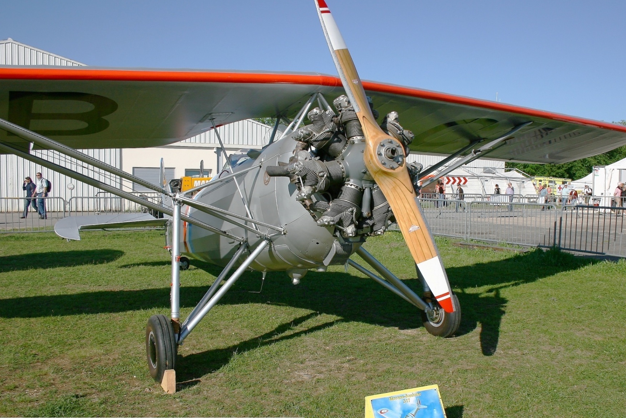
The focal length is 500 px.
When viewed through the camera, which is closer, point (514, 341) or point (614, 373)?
point (614, 373)

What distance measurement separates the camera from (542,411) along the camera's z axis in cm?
383

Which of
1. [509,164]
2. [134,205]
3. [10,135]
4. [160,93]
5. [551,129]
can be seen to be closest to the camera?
[160,93]

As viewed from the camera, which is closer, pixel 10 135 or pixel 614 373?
pixel 614 373

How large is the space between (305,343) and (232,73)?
2955 mm

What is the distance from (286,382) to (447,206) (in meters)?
11.5

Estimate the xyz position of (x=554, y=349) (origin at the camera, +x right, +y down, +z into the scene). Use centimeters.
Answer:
(256, 149, 534)

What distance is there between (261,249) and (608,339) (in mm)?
4017

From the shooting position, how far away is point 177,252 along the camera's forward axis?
468 centimetres

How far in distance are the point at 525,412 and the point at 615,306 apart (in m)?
4.19

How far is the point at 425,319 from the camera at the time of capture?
6.10 m

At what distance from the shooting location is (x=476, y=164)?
4708 cm

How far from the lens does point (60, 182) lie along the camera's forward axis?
1025 inches

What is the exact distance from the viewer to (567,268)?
1007 cm

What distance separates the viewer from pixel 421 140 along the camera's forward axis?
7.58 m

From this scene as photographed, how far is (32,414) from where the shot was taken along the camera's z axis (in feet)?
12.2

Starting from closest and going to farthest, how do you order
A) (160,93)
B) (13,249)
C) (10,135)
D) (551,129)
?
(160,93), (10,135), (551,129), (13,249)

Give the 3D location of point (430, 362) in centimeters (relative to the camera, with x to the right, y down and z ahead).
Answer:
(116, 151, 496)

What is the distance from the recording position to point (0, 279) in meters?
8.96

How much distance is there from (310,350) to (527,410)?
2.22m

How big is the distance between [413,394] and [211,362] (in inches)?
95.5

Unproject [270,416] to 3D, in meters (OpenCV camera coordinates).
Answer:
(-0.32, 1.54, 3.77)

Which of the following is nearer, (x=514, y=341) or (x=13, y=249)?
(x=514, y=341)
